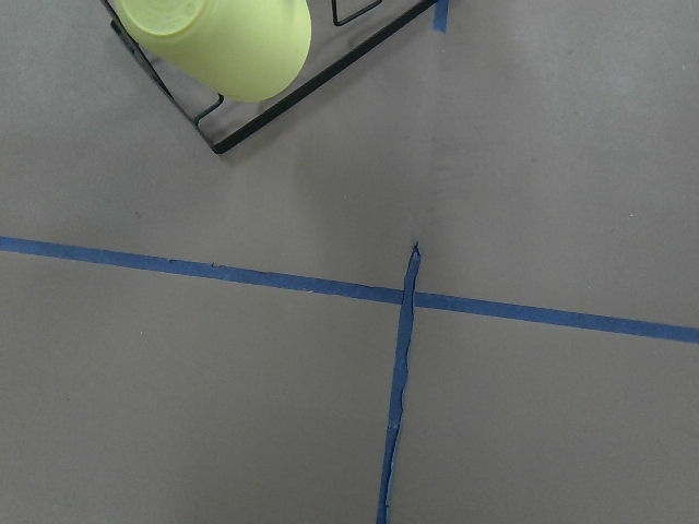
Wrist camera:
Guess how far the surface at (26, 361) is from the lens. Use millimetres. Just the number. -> 342
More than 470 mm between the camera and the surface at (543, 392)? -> No.
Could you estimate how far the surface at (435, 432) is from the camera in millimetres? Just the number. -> 329
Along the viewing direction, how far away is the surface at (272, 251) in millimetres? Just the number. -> 354
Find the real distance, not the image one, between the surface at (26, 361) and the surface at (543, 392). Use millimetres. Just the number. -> 345
